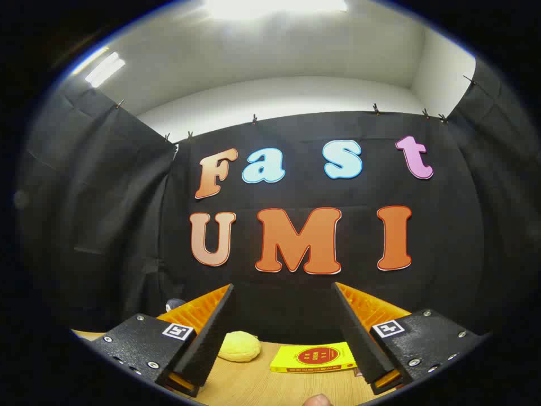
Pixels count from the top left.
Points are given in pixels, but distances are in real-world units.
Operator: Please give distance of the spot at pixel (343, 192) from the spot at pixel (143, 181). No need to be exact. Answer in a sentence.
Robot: The direct distance between the spot at pixel (343, 192) and the spot at pixel (143, 181) works out to 119 centimetres.
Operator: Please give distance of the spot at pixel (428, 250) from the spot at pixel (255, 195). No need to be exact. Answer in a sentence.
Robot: The direct distance between the spot at pixel (428, 250) and the spot at pixel (255, 195) works out to 85 centimetres.
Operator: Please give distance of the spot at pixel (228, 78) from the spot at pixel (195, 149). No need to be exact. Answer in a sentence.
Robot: The direct distance between the spot at pixel (228, 78) and the spot at pixel (195, 149) works out to 138 centimetres.
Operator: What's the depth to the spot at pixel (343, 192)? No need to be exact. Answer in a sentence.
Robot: The depth of the spot at pixel (343, 192) is 75 centimetres.
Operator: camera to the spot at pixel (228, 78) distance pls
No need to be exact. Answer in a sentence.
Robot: In camera coordinates, the spot at pixel (228, 78) has a depth of 170 centimetres.
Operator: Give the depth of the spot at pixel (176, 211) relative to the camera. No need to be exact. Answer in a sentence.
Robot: The depth of the spot at pixel (176, 211) is 104 centimetres.
